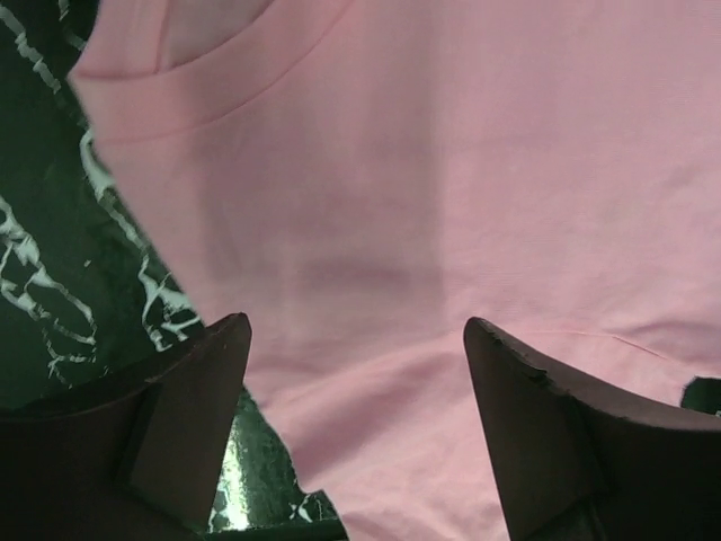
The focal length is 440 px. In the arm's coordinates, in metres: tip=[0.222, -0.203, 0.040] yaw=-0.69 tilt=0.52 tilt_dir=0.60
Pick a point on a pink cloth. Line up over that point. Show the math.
Pink cloth: pixel (364, 175)
Where the gripper would land: (345, 294)
Offset right in the image ≈ 0.007 m
Offset up in the image ≈ 0.048 m
Image right, in the arm's axes = (cos(yaw), sin(yaw)) = (cos(-0.69), sin(-0.69)) = (0.771, -0.637)
Image up, in the arm's axes = (-sin(yaw), cos(yaw)) = (0.637, 0.771)
Move = offset right × image right + offset up × image up = 0.007 × (0.771, -0.637) + 0.048 × (0.637, 0.771) = (0.036, 0.033) m
Goal = tip + move = (0.222, -0.203) + (0.036, 0.033) = (0.258, -0.170) m
Length of the move = √(0.036² + 0.033²) = 0.049 m
Lined up before the move (within 0.02 m)? 0.049 ≥ 0.02, so no
